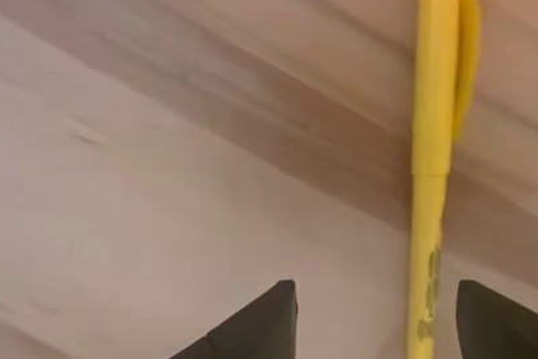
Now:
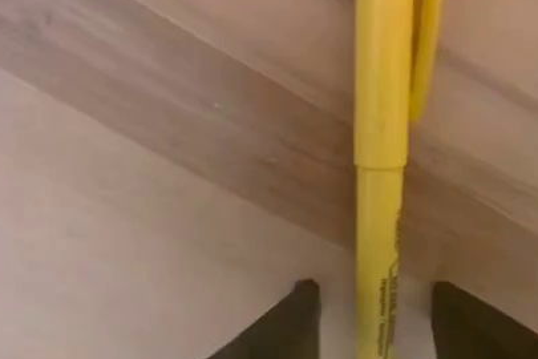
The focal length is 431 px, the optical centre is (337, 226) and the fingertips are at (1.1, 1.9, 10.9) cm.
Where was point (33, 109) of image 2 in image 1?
[180, 131]
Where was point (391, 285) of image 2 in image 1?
[437, 256]
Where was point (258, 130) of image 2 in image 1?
[341, 146]
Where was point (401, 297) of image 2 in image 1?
[443, 265]
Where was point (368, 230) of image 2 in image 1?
[421, 218]
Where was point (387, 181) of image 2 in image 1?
[435, 183]
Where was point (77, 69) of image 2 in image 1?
[213, 103]
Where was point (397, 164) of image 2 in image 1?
[443, 171]
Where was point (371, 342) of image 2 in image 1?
[421, 295]
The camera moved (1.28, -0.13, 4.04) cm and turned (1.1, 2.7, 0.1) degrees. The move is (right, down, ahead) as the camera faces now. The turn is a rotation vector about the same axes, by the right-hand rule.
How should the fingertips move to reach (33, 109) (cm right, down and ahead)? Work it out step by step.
In image 1: (180, 131)
Lens distortion: small
With the camera's turn undone = (180, 131) rotated by (-1.1, -2.7, -0.1) degrees = (157, 138)
Shift in x = 157 - 33 = 124 px
Pixels from centre = 157 - 337 = -180 px
Depth = (focal length * move right - pixels from centre * move ahead) / shift = (431 * 1.28 - (-180) * 4.04) / 124 = (551.68 - (-727.2)) / 124 = 1278.88 / 124 = 10.3 cm
Right of the camera = (x - centre x) * depth / focal length = (33 - 337) * 10.3 / 431 = -7.3 cm
Down from the camera = (y - centre y) * depth / focal length = (109 - 226) * 10.3 / 431 = -2.8 cm
Offset = (right, down, depth) - fingertips = (-7.3, -2.8, 10.3) - (1.1, 1.9, 10.9) = (-8.4, -4.7, -0.6) cm
If I closed now, would that point be between the fingertips? no
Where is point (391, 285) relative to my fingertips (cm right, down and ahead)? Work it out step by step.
In image 1: (437, 256)
Lens distortion: small
With the camera's turn undone = (437, 256) rotated by (-1.1, -2.7, -0.1) degrees = (416, 264)
Shift in x = 416 - 391 = 25 px
Pixels from centre = 416 - 337 = 79 px
Depth = (focal length * move right - pixels from centre * move ahead) / shift = (431 * 1.28 - 79 * 4.04) / 25 = (551.68 - 319.16) / 25 = 232.52 / 25 = 9.3 cm
Right of the camera = (x - centre x) * depth / focal length = (391 - 337) * 9.3 / 431 = 1.2 cm
Down from the camera = (y - centre y) * depth / focal length = (285 - 226) * 9.3 / 431 = 1.3 cm
Offset = (right, down, depth) - fingertips = (1.2, 1.3, 9.3) - (1.1, 1.9, 10.9) = (0.1, -0.6, -1.6) cm
If I closed now, would that point be between the fingertips? maybe
